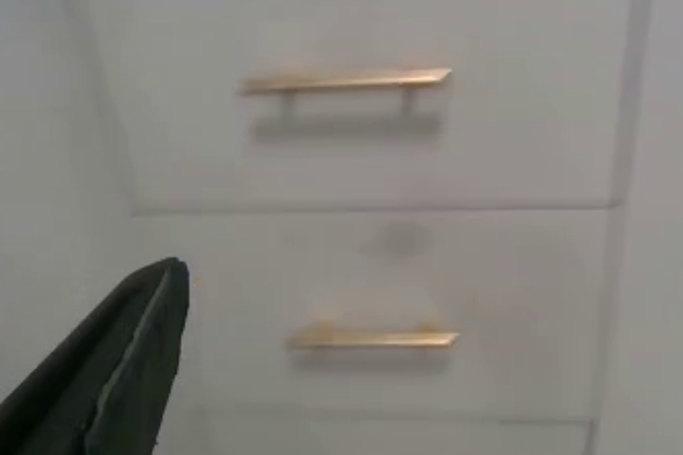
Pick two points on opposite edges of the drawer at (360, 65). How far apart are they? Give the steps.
True span ≈ 38.6 cm
Edge pixels: (103, 69), (619, 62)
Apparent span = √((619 − 103)² + (69 − 62)²) = 516 px
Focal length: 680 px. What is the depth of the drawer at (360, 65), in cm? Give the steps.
Depth = focal length × true span / apparent span = 680 × 38.6 / 516 = 50.9 cm
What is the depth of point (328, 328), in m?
0.638
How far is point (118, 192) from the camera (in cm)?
58.6
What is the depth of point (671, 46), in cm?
45.9
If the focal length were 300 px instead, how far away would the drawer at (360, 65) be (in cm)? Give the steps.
Depth = focal length × true span / apparent span = 300 × 38.6 / 516 = 22.4 cm
